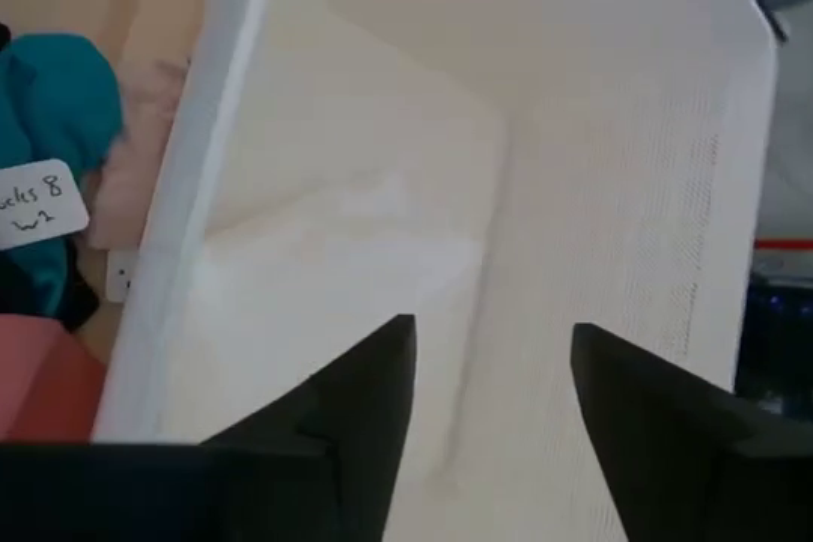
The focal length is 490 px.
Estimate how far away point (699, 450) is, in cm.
6.2
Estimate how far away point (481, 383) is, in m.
0.420
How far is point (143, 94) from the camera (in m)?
0.281
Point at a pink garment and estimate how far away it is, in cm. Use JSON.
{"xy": [152, 83], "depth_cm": 28.4}
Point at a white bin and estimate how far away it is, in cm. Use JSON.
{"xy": [470, 163], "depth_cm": 42.8}
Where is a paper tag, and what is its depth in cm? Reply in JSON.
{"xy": [26, 210], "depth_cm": 22.4}
